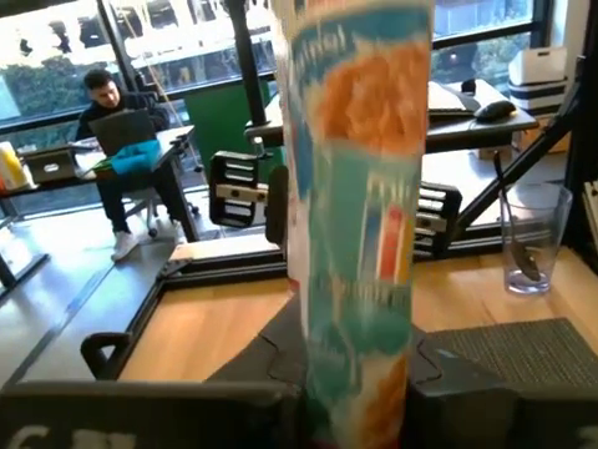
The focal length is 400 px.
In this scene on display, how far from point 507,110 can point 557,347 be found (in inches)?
31.90

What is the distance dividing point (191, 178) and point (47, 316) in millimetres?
1409

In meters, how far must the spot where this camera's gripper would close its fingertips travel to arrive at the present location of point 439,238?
0.225

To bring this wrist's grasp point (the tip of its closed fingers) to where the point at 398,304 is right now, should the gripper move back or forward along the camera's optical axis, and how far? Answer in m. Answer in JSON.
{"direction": "back", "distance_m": 0.049}

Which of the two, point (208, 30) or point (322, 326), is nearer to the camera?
point (322, 326)

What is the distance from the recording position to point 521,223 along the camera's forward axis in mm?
562

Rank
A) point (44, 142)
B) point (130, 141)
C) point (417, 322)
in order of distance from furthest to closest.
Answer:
point (44, 142) > point (130, 141) > point (417, 322)

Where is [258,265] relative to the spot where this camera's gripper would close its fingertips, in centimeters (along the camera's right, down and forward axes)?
(-8.6, 5.8, 66.8)

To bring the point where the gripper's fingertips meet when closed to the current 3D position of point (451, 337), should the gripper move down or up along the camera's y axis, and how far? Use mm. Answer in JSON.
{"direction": "down", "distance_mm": 132}

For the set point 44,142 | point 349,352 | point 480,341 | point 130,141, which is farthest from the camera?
point 44,142

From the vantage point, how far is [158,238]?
301.2cm

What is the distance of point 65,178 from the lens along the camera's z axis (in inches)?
75.18

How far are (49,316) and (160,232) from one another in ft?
3.197

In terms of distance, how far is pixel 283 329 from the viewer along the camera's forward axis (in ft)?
0.252

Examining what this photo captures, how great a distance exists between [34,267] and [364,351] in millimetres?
3468

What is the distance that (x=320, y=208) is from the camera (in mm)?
61

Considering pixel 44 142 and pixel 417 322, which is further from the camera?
pixel 44 142

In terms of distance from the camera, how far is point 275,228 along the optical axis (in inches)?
12.08

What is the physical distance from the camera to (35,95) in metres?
3.297

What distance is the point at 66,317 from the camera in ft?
7.583

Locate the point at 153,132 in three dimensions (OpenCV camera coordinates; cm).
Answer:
(-75.0, -47.3, 206.4)

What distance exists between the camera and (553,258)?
0.574 metres

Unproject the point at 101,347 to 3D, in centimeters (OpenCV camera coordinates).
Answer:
(-31.0, 19.3, 62.0)

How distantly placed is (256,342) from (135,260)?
9.671 feet

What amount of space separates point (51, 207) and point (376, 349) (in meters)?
4.213

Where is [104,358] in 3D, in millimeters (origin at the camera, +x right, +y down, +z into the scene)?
(-309, 212, 624)

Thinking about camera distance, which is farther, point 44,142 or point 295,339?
point 44,142
